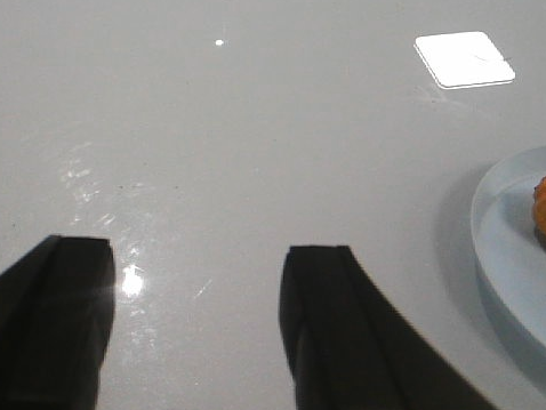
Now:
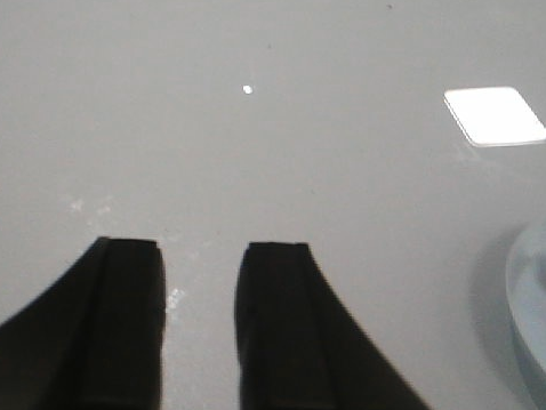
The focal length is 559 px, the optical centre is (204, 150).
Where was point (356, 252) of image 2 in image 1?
[321, 200]
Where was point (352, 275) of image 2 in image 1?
[316, 223]
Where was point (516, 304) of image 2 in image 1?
[482, 245]
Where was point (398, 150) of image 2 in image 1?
[364, 95]
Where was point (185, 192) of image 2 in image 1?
[144, 145]
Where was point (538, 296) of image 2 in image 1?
[504, 236]
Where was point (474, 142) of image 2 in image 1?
[443, 85]
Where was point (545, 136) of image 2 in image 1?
[512, 77]
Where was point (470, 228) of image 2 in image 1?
[436, 171]
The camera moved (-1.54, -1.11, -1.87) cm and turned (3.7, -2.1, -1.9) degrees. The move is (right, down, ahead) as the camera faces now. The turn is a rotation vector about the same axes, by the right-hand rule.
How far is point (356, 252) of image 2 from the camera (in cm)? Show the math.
In image 1: (321, 200)
Lens distortion: small
Without the rotation = (321, 200) rotated by (-3.7, 2.1, 1.9) degrees = (341, 242)
Shift in x = 341 − 356 = -15 px
Pixels from centre = 341 − 204 = 137 px
Depth = (focal length × move right − pixels from centre × move ahead) ÷ shift = (559 × (-1.54) − 137 × (-1.87)) ÷ (-15) = (-860.86 − (-256.19)) ÷ (-15) = -604.67 ÷ (-15) = 40.3 cm
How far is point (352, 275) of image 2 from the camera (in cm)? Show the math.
In image 1: (316, 223)
Lens distortion: small
Without the rotation = (316, 223) rotated by (-3.7, 2.1, 1.9) degrees = (336, 265)
Shift in x = 336 − 352 = -16 px
Pixels from centre = 336 − 204 = 132 px
Depth = (focal length × move right − pixels from centre × move ahead) ÷ shift = (559 × (-1.54) − 132 × (-1.87)) ÷ (-16) = (-860.86 − (-246.84)) ÷ (-16) = -614.02 ÷ (-16) = 38.4 cm
